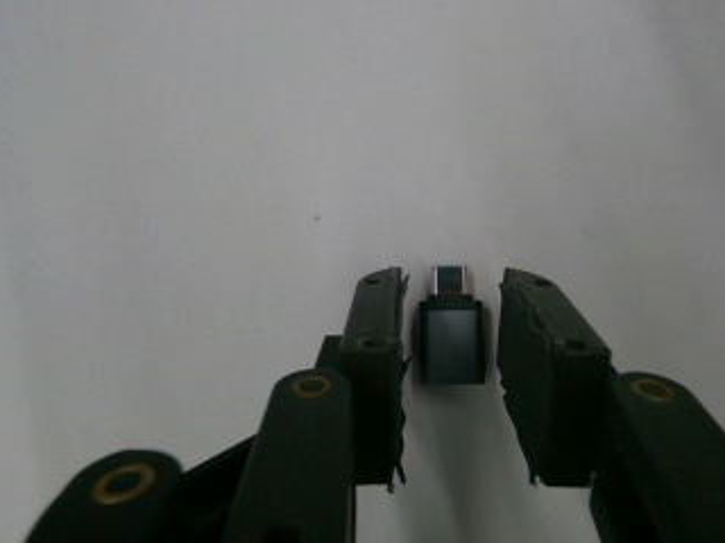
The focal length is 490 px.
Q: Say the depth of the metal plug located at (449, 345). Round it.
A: 0.11m.
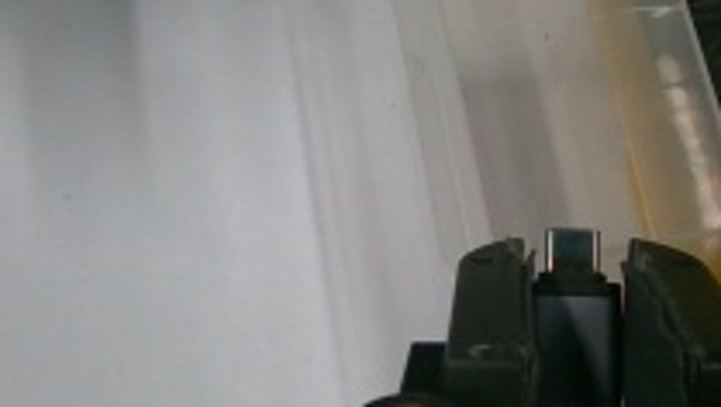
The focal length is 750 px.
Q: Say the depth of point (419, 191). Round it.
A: 0.30m.
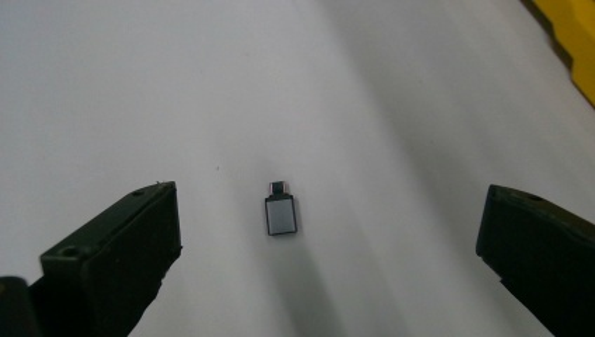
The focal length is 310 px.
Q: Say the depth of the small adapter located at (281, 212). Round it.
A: 0.15m.
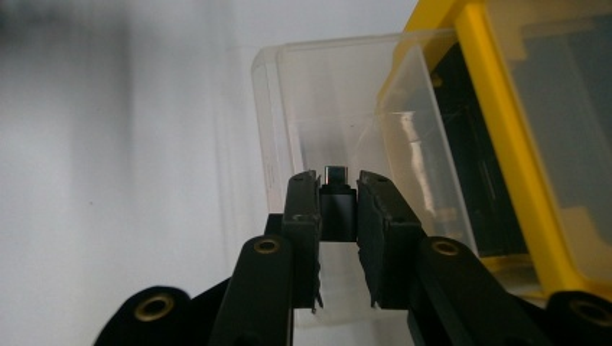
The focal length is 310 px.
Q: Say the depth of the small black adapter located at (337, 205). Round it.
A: 0.10m.
